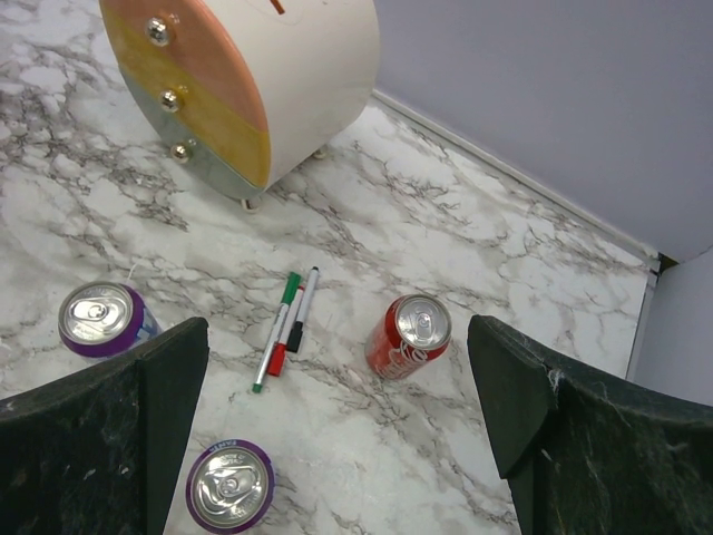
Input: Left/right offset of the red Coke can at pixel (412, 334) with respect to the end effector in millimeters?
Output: Right 57 millimeters.
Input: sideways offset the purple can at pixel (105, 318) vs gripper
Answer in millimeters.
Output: Left 193 millimeters.
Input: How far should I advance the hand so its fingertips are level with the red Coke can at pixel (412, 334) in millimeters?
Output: ~123 millimeters.
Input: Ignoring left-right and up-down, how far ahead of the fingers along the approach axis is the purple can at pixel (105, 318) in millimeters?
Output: ~113 millimeters.
